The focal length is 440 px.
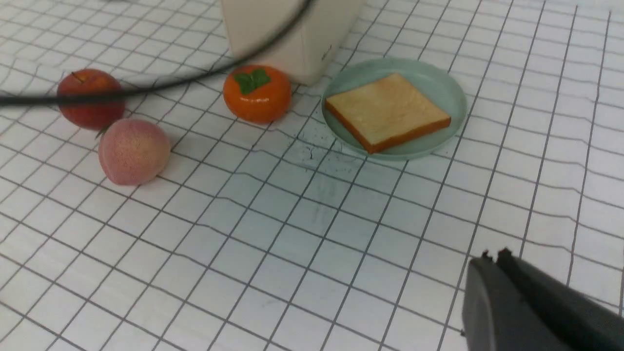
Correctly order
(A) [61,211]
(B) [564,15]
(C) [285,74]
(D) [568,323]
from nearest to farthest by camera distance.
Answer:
(D) [568,323] < (A) [61,211] < (C) [285,74] < (B) [564,15]

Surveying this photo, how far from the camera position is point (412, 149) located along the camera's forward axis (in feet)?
1.740

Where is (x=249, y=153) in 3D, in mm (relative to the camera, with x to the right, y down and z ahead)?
(-91, -38, 560)

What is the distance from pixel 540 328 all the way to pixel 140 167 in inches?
19.43

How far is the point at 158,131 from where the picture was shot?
52.5 centimetres

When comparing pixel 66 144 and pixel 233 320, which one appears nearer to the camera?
pixel 233 320

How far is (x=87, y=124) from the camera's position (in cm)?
57.4

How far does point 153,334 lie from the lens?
428 mm

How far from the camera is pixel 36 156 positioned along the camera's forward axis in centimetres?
58.9

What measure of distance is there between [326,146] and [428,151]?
125 mm

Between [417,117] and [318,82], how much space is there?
16.6 centimetres

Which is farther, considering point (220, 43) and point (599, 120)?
point (220, 43)

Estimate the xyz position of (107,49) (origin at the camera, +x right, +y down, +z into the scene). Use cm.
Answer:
(-35.3, -22.1, 73.2)

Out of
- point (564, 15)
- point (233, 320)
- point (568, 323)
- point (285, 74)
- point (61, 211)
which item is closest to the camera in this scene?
point (568, 323)

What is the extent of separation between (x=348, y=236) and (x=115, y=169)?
27.4 centimetres

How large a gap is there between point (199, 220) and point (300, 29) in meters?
0.256

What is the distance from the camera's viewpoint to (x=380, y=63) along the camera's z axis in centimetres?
62.9

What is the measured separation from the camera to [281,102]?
556 mm

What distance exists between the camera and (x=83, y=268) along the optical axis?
0.479 meters

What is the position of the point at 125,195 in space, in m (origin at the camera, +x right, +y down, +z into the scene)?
(-0.236, 0.014, 0.535)

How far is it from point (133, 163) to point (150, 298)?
0.153 metres

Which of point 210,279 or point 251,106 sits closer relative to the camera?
point 210,279

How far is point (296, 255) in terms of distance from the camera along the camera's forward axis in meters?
0.467
